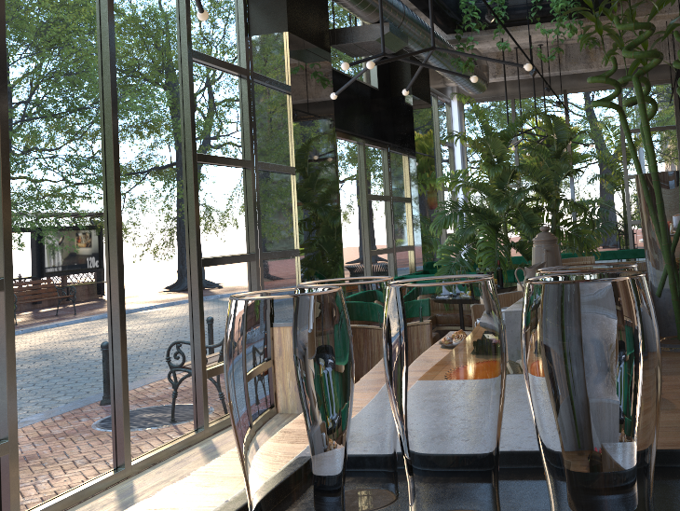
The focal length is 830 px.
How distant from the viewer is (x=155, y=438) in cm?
610

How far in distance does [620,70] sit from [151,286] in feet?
34.8

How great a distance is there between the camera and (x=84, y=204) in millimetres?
5456

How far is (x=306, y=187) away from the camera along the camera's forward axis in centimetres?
759

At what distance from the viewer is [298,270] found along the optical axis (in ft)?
24.3

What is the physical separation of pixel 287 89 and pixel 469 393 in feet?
22.6

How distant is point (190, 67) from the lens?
654 centimetres

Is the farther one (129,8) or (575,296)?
(129,8)

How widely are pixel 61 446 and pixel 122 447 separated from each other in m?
0.52

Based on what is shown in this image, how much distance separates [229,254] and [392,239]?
4351 mm

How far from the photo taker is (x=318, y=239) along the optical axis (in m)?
7.79

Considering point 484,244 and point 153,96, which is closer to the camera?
point 153,96

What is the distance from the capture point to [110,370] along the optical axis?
566 cm

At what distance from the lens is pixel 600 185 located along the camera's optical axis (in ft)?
46.8

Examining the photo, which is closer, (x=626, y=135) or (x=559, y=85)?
(x=626, y=135)

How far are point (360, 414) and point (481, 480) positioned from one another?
0.13 metres

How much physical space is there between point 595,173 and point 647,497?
47.4 feet

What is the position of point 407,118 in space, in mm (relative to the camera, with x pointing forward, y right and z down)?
(11101, 898, -1843)

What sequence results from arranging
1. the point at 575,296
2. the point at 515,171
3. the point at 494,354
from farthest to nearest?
the point at 515,171
the point at 494,354
the point at 575,296

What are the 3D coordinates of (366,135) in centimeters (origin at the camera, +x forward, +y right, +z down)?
(1011, 32, -146)

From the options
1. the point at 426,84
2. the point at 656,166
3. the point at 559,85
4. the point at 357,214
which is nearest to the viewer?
the point at 656,166

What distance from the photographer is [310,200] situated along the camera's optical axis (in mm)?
7659

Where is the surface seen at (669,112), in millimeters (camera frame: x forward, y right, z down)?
(13764, 5757, -2483)
